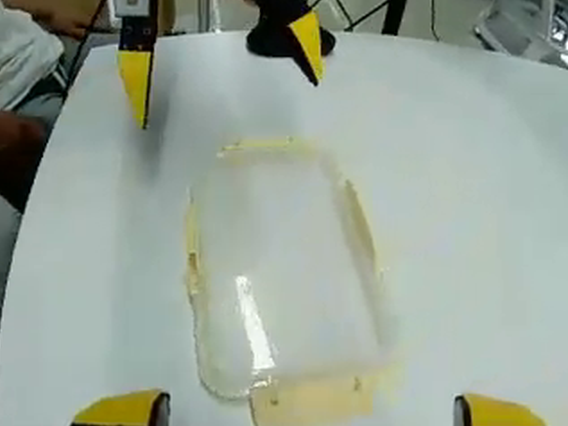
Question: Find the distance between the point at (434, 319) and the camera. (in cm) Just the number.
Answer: 21.2

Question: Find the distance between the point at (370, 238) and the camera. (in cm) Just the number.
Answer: 22.7

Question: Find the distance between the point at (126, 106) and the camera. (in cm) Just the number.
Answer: 32.3

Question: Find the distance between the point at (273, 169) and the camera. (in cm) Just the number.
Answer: 28.3

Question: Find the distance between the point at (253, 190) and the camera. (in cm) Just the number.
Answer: 26.7

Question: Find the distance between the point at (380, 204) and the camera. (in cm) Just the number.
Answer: 27.0

